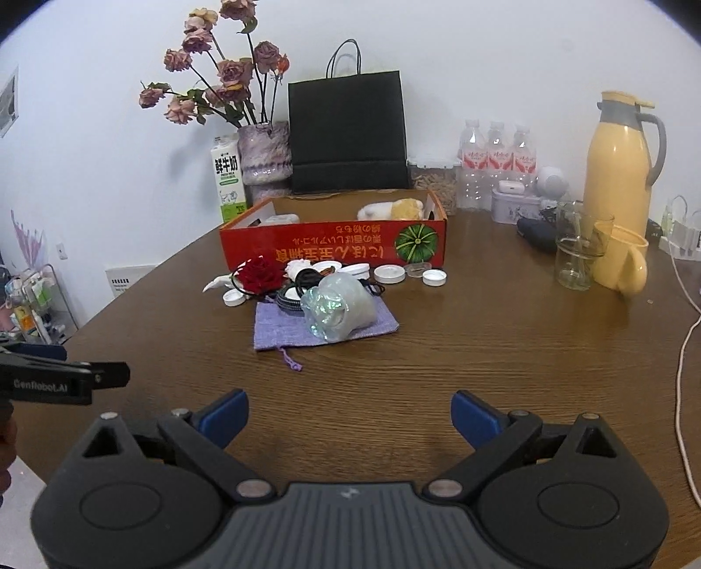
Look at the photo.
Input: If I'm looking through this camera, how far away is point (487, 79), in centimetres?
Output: 56.0
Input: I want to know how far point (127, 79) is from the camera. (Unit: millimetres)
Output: 671
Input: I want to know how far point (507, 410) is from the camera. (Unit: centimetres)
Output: 22.3
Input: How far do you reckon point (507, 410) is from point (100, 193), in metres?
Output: 1.428
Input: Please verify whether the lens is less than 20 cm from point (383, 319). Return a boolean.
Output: False
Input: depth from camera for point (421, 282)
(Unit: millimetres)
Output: 409
